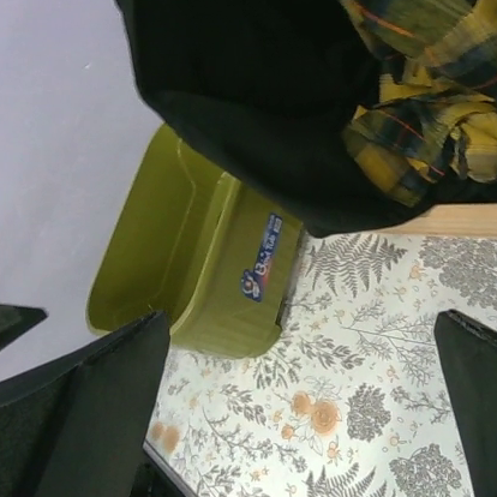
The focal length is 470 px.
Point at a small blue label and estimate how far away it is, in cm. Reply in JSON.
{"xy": [255, 277], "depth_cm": 61.1}
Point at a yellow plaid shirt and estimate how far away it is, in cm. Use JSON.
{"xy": [443, 23], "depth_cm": 24.5}
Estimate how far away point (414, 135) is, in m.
0.480
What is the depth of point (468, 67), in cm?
27.1
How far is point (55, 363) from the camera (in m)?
0.091
